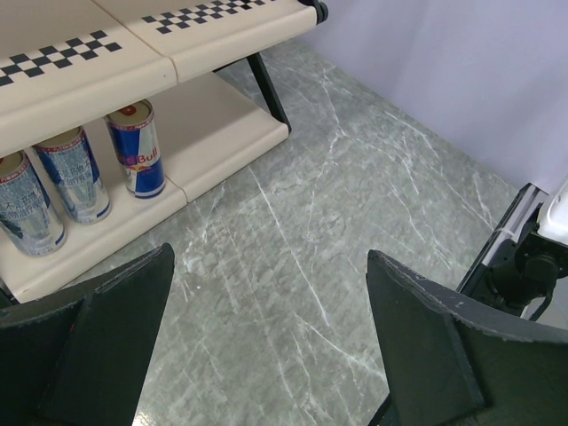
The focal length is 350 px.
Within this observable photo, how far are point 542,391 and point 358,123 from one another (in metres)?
0.698

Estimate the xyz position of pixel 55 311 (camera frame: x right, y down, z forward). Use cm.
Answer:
(-5.1, 2.2, 7.8)

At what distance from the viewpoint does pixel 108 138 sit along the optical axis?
0.526 m

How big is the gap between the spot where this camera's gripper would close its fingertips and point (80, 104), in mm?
237

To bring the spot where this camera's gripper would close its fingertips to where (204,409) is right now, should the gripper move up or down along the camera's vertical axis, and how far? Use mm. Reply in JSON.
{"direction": "down", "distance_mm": 191}

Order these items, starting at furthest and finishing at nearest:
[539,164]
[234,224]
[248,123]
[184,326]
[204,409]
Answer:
[539,164], [248,123], [234,224], [184,326], [204,409]

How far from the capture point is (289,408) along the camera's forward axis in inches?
15.15

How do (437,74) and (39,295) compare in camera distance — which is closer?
(39,295)

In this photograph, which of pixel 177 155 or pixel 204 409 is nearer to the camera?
pixel 204 409

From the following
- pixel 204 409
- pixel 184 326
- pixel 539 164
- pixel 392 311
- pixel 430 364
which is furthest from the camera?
pixel 539 164

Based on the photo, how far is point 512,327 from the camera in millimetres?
71

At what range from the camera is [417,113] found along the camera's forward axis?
0.769 m

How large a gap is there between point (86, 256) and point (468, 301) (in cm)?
43.7

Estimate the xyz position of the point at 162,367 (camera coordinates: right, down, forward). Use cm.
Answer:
(-13.4, 17.0, 38.4)

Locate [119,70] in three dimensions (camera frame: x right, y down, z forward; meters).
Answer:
(-0.147, -0.130, 0.310)

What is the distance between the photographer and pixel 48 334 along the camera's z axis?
71 mm

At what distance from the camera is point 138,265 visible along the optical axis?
0.116 m

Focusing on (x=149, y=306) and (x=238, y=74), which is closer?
(x=149, y=306)

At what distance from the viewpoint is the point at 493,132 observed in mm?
691

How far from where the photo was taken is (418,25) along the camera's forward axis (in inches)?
26.84

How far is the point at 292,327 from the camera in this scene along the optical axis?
17.27 inches

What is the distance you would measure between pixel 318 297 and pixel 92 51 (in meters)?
0.377

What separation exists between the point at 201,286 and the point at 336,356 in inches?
7.57

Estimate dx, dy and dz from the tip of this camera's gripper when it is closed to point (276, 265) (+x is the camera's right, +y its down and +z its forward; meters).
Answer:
(-0.003, 0.053, 0.336)

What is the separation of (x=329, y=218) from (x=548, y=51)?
1.512 ft

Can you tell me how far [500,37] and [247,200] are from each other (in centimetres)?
52.9

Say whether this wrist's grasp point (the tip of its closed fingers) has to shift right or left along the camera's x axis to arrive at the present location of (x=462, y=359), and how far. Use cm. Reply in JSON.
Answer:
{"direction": "right", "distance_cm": 4.2}
